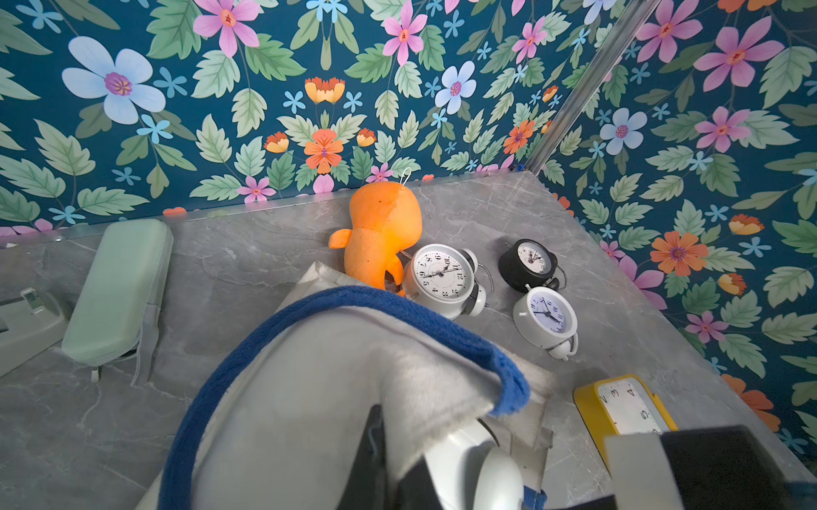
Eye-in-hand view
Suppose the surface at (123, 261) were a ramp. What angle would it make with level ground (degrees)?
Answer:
7 deg
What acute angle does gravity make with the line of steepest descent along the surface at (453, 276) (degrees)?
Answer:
84 deg
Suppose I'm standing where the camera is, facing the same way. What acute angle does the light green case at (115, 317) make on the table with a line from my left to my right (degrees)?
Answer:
79 deg
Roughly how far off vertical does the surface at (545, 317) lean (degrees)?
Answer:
81 deg
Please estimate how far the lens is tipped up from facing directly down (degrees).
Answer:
41 deg
